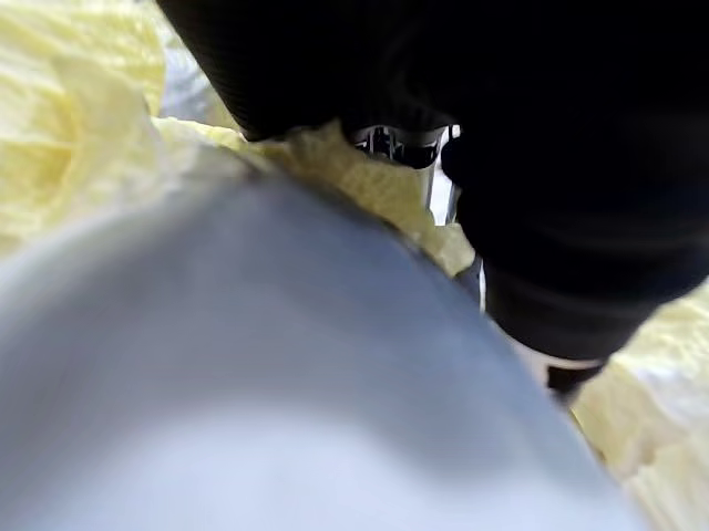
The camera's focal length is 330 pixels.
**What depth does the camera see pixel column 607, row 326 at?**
approximately 0.070 meters

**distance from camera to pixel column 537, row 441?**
approximately 0.086 meters

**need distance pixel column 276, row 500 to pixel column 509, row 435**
approximately 0.056 meters

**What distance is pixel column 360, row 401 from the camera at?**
approximately 0.080 meters

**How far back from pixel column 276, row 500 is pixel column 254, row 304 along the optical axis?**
approximately 0.028 meters

